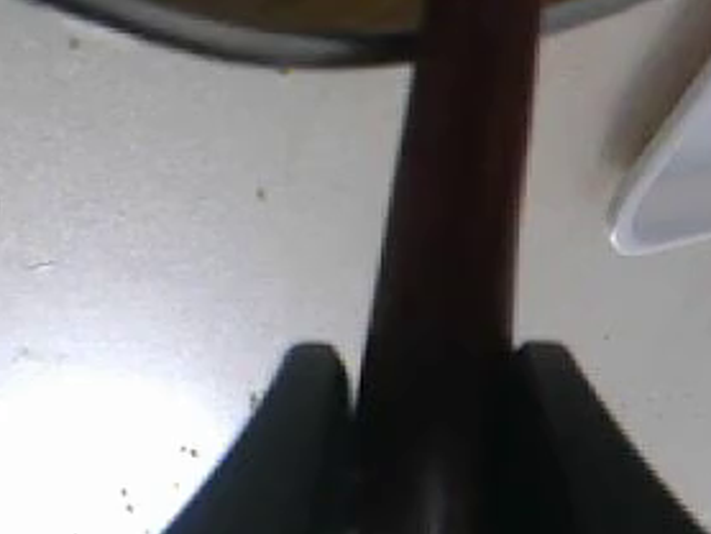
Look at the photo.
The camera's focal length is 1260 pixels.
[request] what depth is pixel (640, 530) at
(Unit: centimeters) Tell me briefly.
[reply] Roughly 8.7cm from the viewpoint.
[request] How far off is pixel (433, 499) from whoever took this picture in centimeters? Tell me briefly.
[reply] Looks like 10.9cm.
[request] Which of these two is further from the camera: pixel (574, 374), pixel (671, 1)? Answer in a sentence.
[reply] Pixel (671, 1) lies farther out.
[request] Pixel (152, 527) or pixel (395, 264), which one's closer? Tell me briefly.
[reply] pixel (395, 264)
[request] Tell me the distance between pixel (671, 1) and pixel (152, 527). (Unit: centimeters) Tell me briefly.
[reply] Around 17.6cm.
